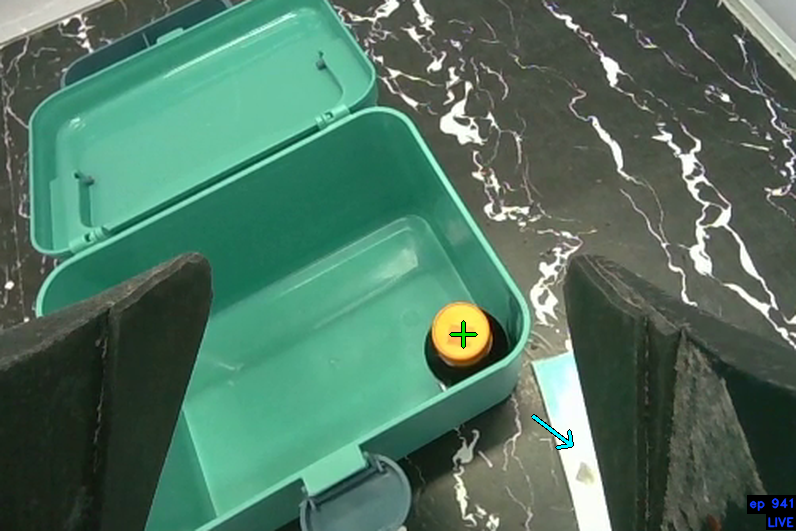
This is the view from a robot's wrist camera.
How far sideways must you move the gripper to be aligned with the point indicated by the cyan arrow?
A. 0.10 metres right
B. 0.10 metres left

A

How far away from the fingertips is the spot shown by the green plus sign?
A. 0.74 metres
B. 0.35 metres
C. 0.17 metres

C

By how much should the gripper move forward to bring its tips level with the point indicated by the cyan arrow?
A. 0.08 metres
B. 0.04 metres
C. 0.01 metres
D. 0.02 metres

B

